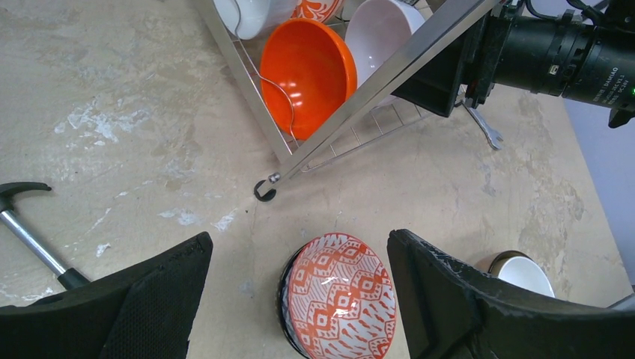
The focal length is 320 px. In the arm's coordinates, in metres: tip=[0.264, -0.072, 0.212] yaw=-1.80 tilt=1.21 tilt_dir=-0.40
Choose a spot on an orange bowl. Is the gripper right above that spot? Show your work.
Orange bowl: pixel (307, 63)
Where the gripper would land: (227, 268)
Gap right in the image ≈ 0.041 m
Gap up in the image ≈ 0.190 m
Image right, in the arm's axes = (cos(yaw), sin(yaw)) = (cos(-1.80), sin(-1.80)) = (-0.227, -0.974)
Image up, in the arm's axes = (-sin(yaw), cos(yaw)) = (0.974, -0.227)
Move = gap right × image right + gap up × image up = 0.041 × (-0.227, -0.974) + 0.190 × (0.974, -0.227) = (0.176, -0.083) m
Goal = tip + move = (0.264, -0.072) + (0.176, -0.083) = (0.440, -0.155) m
Length of the move = √(0.176² + (-0.083)²) = 0.195 m
Lined up (within 0.02 m)? 0.195 ≥ 0.02, so no
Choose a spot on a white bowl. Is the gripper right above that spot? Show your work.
White bowl: pixel (386, 20)
Where the gripper would land: (227, 268)
Gap right in the image ≈ 0.109 m
Gap up in the image ≈ 0.239 m
Image right, in the arm's axes = (cos(yaw), sin(yaw)) = (cos(-1.80), sin(-1.80)) = (-0.227, -0.974)
Image up, in the arm's axes = (-sin(yaw), cos(yaw)) = (0.974, -0.227)
Move = gap right × image right + gap up × image up = 0.109 × (-0.227, -0.974) + 0.239 × (0.974, -0.227) = (0.208, -0.160) m
Goal = tip + move = (0.264, -0.072) + (0.208, -0.160) = (0.472, -0.232) m
Length of the move = √(0.208² + (-0.160)²) = 0.262 m
Lined up (within 0.02 m)? 0.262 ≥ 0.02, so no
